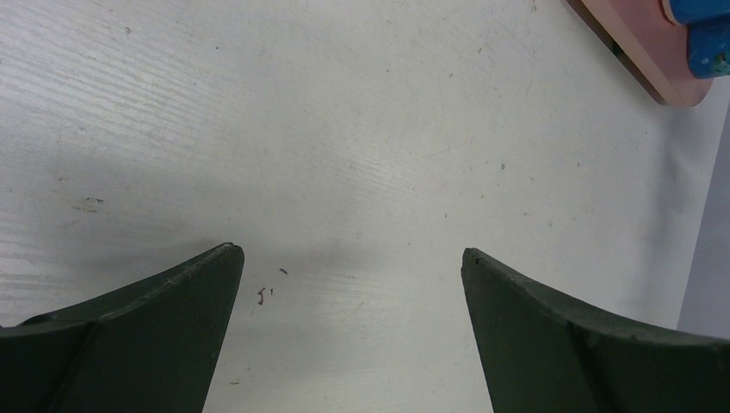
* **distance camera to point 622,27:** 312mm
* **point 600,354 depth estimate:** 63mm
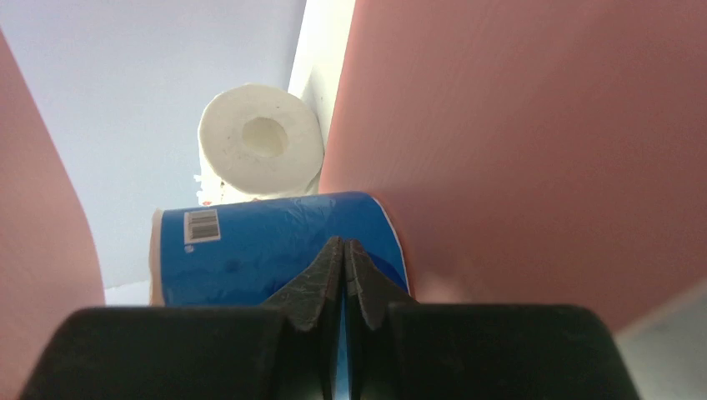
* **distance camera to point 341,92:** 234mm
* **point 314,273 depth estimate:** 101mm
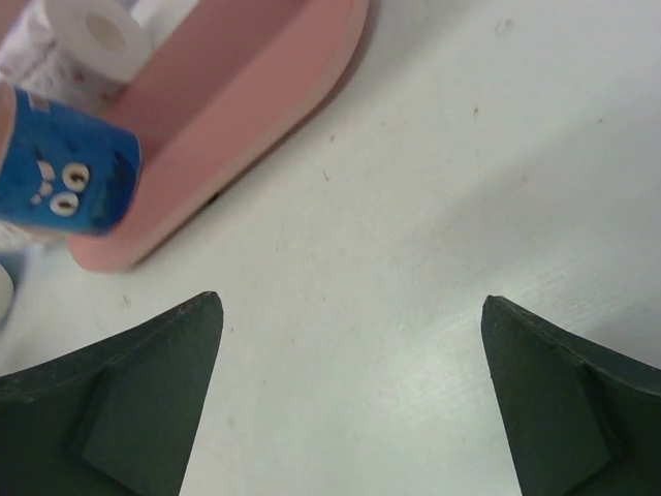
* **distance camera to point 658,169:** 198mm
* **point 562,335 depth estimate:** 103mm
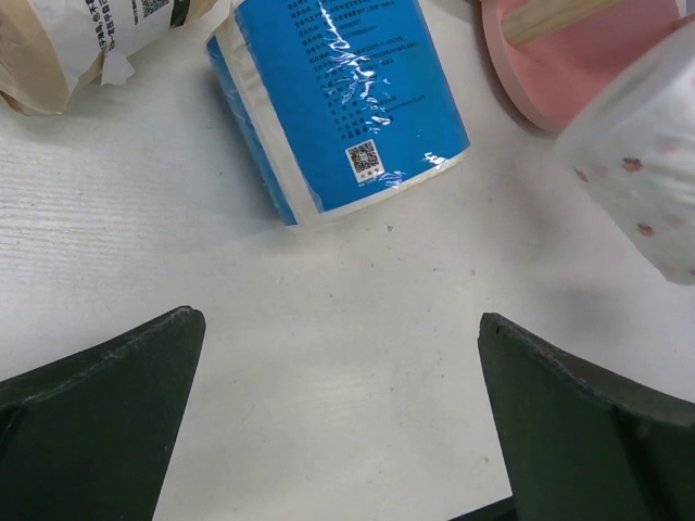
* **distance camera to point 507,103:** 425mm
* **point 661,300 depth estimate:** 588mm
